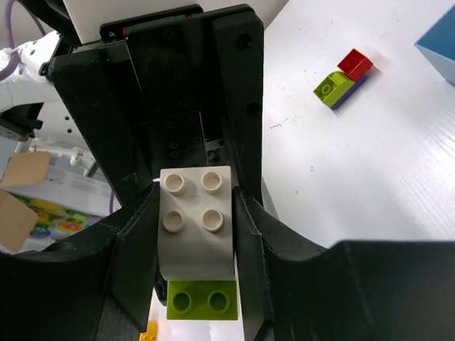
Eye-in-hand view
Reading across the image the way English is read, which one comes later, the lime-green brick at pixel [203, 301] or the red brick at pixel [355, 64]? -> the red brick
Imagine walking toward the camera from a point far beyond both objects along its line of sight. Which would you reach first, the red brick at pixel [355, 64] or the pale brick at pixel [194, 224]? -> the red brick
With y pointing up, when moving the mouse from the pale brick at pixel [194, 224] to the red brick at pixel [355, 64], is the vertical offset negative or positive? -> positive
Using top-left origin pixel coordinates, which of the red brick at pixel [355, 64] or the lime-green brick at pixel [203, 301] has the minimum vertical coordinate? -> the red brick
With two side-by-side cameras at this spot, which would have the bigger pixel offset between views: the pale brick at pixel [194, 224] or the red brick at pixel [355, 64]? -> the pale brick
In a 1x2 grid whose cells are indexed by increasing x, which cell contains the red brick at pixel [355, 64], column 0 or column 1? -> column 1
